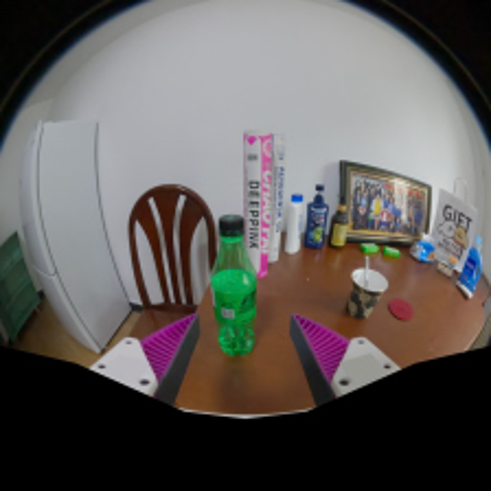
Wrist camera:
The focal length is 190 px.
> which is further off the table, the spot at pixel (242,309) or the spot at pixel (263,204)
the spot at pixel (263,204)
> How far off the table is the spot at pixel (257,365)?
0.0cm
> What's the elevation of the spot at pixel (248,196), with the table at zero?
23.1cm
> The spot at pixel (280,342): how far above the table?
0.0cm
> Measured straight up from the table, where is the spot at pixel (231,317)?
11.8cm
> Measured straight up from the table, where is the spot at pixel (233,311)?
13.0cm
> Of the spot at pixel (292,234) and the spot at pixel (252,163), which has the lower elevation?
the spot at pixel (292,234)
